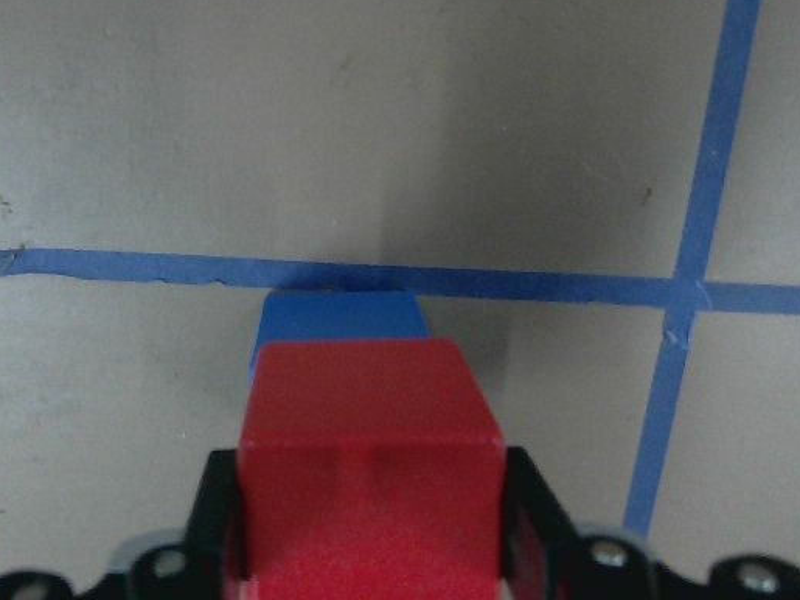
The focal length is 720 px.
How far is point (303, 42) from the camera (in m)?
0.211
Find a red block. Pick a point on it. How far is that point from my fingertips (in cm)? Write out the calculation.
Where the fingertips would meet: at (365, 487), depth ≈ 16.0 cm
Red block: at (373, 463), depth ≈ 13.7 cm
Forward = object depth - fingertip depth = 13.7 - 16.0 = -2.3 cm
Right of the fingertips ≈ 0.0 cm
Down from the fingertips ≈ -1.3 cm
Straight-line distance = √(forward² + right² + down²) = √((-2.3)² + 0.0² + (-1.3)²) = 2.6 cm
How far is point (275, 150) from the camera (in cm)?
22.0
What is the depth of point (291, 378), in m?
0.162
